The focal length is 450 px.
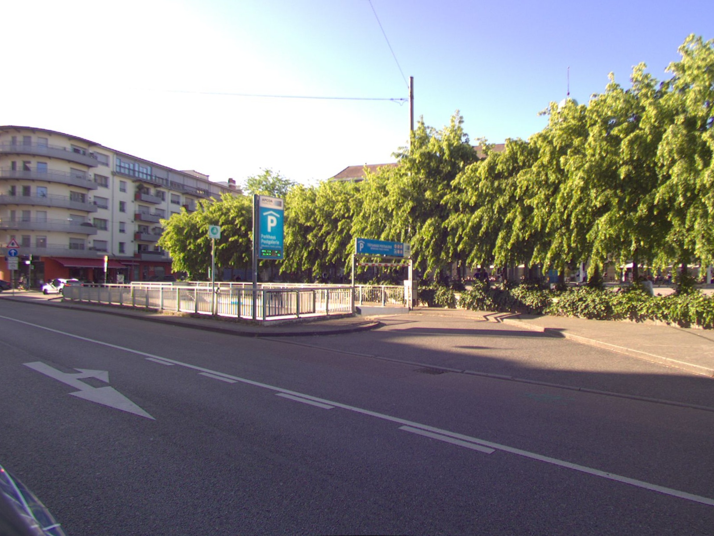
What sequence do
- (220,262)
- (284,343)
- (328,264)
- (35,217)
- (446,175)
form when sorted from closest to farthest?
(284,343), (446,175), (328,264), (220,262), (35,217)

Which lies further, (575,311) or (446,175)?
(446,175)

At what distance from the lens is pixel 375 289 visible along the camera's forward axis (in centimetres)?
2481

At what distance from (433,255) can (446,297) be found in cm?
196

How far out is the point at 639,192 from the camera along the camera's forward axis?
12.6m

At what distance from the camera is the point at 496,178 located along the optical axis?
17.2 metres

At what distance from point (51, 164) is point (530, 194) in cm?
5776

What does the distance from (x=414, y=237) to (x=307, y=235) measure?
983 cm

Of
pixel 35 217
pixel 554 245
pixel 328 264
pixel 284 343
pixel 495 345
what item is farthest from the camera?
pixel 35 217

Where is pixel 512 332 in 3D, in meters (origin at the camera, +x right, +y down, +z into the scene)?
(4.32, 1.73, 12.20)

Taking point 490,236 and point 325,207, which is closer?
point 490,236

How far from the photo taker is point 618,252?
13463mm

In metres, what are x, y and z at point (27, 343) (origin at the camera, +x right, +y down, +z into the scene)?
(-7.57, 1.68, 10.45)

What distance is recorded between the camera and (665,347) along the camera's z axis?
9118 millimetres

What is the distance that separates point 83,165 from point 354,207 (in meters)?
46.1

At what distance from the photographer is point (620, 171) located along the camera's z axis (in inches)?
495

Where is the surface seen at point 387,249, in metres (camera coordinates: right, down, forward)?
(1.26, -0.74, 18.00)

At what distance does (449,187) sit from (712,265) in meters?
10.2

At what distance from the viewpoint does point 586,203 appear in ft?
44.4

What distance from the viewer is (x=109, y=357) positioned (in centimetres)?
857

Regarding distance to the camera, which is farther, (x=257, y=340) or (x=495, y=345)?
(x=257, y=340)

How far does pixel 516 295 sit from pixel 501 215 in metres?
3.00

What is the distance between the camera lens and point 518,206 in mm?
15810
